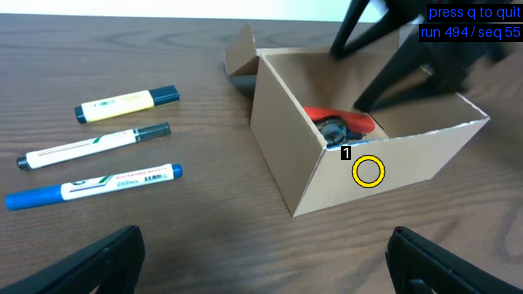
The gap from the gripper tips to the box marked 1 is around 16.9 centimeters.
